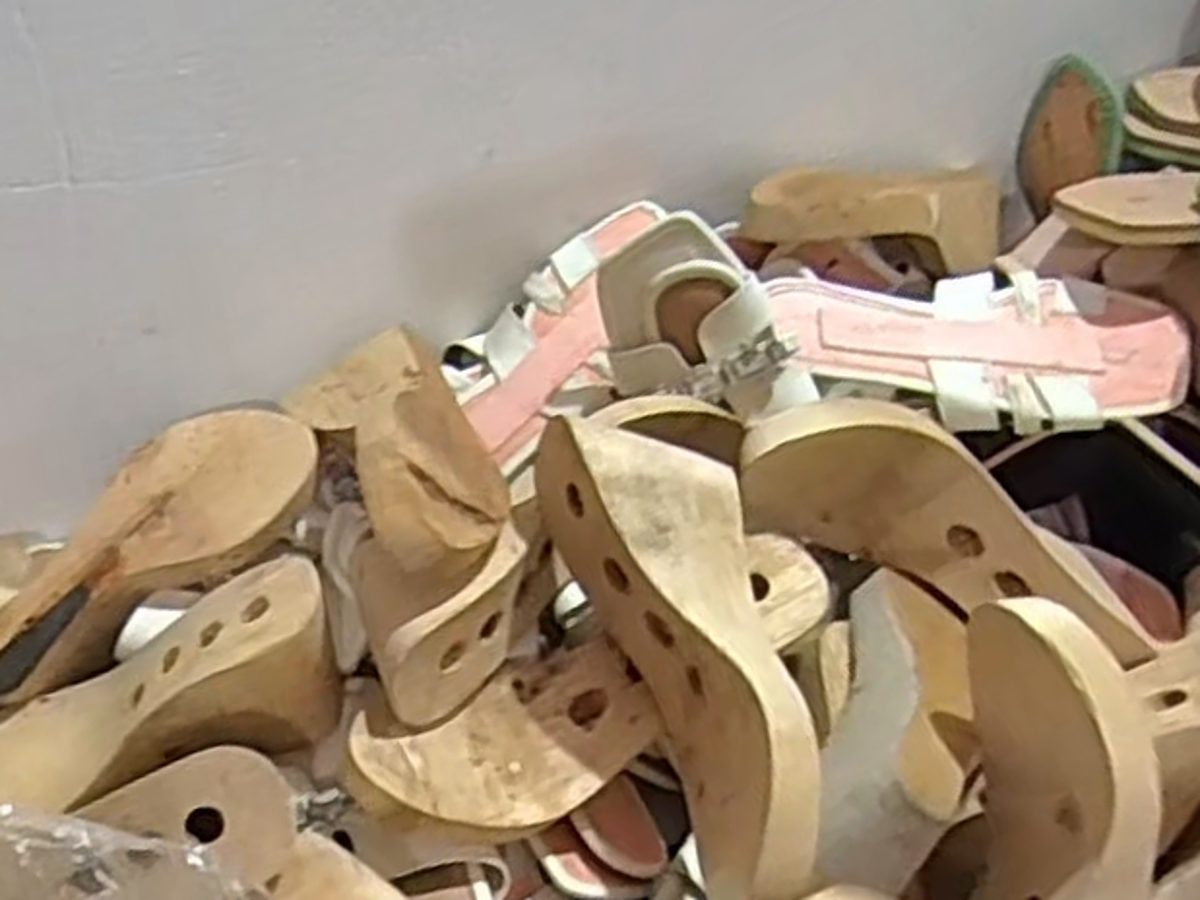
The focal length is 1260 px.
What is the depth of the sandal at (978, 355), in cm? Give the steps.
Opposite edges: (785, 341), (1191, 344)
Real size ~ 22.7 cm
Apparent size = sqrt((1191 - 785)**2 + (344 - 341)**2) = 406 px
Distance from the camera = focal length * real size / apparent size = 1260 * 22.7 / 406 = 70.4 cm
